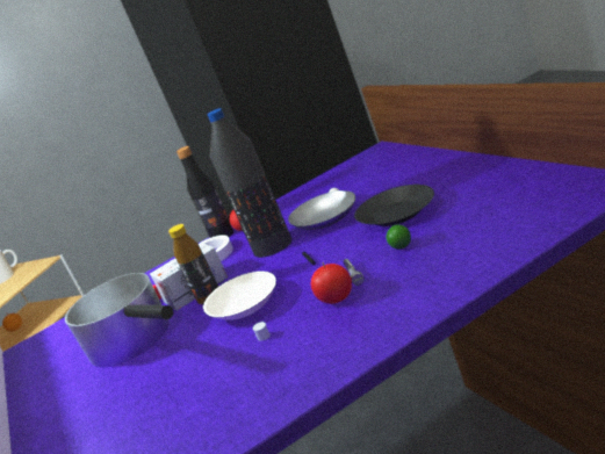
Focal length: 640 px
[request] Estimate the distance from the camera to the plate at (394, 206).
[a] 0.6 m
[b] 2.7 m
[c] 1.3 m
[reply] c
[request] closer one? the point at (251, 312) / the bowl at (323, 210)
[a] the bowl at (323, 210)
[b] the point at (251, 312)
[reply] b
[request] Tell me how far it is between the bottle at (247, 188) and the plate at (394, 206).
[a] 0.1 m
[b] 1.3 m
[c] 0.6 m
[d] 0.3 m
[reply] d
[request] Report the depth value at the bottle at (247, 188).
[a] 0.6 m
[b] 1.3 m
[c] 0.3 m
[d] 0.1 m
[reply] b
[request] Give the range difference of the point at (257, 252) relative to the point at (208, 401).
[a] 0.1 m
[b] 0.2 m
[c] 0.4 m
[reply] c
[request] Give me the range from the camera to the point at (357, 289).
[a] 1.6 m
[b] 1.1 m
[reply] b
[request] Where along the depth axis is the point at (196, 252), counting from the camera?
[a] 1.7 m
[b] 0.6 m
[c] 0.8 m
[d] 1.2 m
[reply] d
